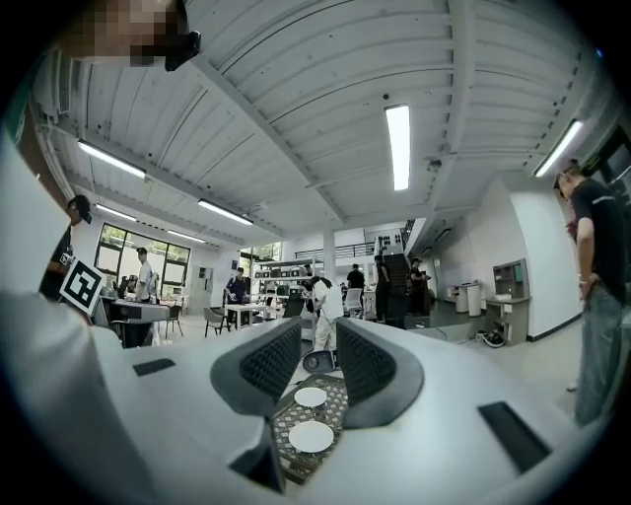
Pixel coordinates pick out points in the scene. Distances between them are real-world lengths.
need distance the point at <397, 146> to the point at <292, 295>
Roughly is fine.
=> Approximately 10 ft.
need distance the point at <345, 219> to the point at <217, 207>
Roughly is fine.
=> Approximately 9 ft.
need distance the point at <184, 201> to the point at <357, 175>
Roughly is fine.
=> Approximately 12 ft.
From the camera, how far is the point at <310, 210>? Roughly is fine.
=> Approximately 11 ft.
Tell me the depth offset from the point at <397, 146> to the point at <184, 201>. Roughly is fine.
=> Approximately 5 ft.
Which is closer to where the photo was taken from, the point at <357, 175> or the point at <292, 295>?
=> The point at <357, 175>.
Tell me the distance from the camera to the point at <217, 207>. Roughly is fine.
=> Approximately 8 ft.
